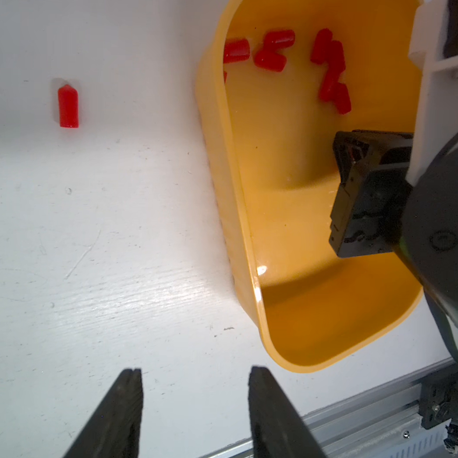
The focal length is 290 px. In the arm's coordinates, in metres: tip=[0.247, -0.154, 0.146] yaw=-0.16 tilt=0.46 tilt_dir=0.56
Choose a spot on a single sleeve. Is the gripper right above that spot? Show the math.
Single sleeve: at (69, 105)
Where the gripper would land: (134, 256)
Gap right in the image ≈ -0.037 m
Gap up in the image ≈ 0.098 m
Image right, in the arm's axes = (cos(yaw), sin(yaw)) = (cos(-0.16), sin(-0.16)) = (0.987, -0.159)
Image up, in the arm's axes = (-sin(yaw), cos(yaw)) = (0.159, 0.987)
Move = gap right × image right + gap up × image up = -0.037 × (0.987, -0.159) + 0.098 × (0.159, 0.987) = (-0.021, 0.103) m
Target = tip + move = (0.247, -0.154) + (-0.021, 0.103) = (0.226, -0.051) m
Distance to move = √((-0.021)² + 0.103²) = 0.105 m
Lined up (within 0.02 m)? 0.105 ≥ 0.02, so no
